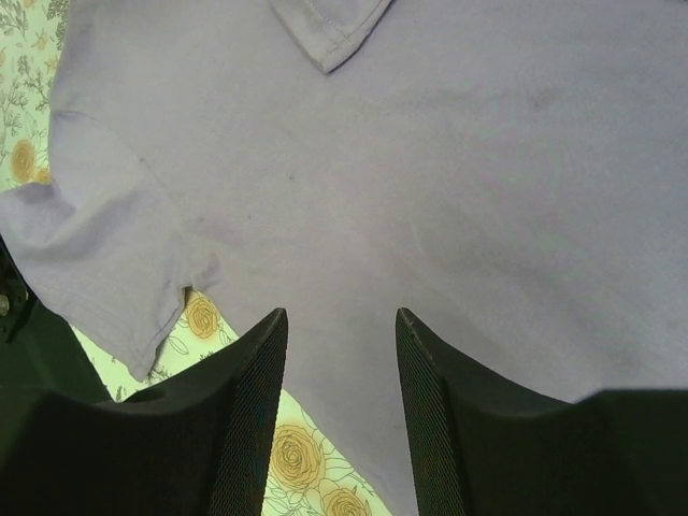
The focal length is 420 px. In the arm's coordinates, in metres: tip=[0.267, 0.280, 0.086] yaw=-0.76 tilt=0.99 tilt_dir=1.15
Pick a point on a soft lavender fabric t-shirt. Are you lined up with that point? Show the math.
Soft lavender fabric t-shirt: at (471, 166)
Spot straight below the gripper: (406, 304)
Error right in the picture ≈ 0.033 m
Error up in the picture ≈ 0.065 m
Picture right, in the arm's axes = (cos(yaw), sin(yaw)) = (cos(-0.76), sin(-0.76)) = (0.725, -0.689)
Picture up, in the arm's axes = (-sin(yaw), cos(yaw)) = (0.689, 0.725)
Move = error right * picture right + error up * picture up = 0.033 * (0.725, -0.689) + 0.065 * (0.689, 0.725) = (0.069, 0.024) m
New position = tip + move = (0.267, 0.280) + (0.069, 0.024) = (0.336, 0.304) m
Length of the move = sqrt(0.069^2 + 0.024^2) = 0.073 m
Lined up (within 0.02 m)? 0.073 >= 0.02, so no
